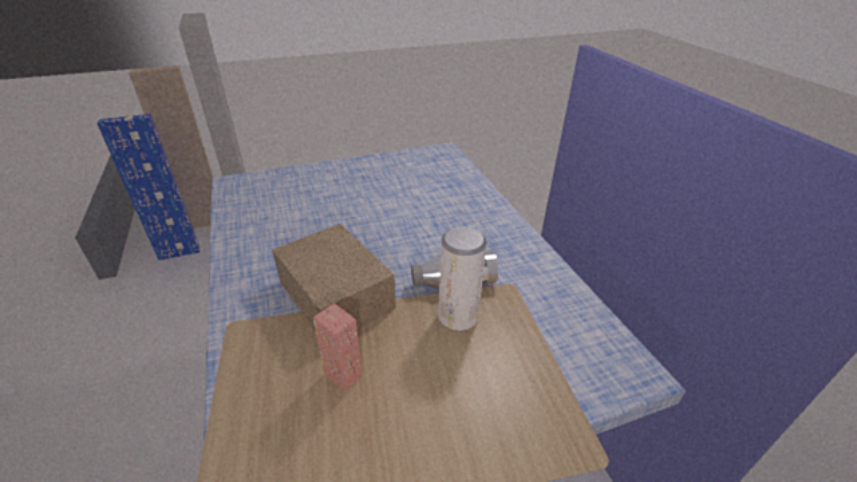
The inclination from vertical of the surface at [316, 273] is 90 degrees.
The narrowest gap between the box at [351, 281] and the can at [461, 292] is 5.9 centimetres.
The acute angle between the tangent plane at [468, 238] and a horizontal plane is 0 degrees.
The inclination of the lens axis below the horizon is 37 degrees.
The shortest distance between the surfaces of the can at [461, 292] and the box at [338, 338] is 12.4 centimetres.
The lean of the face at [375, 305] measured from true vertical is 0 degrees.
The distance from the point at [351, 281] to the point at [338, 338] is 11.5 centimetres.
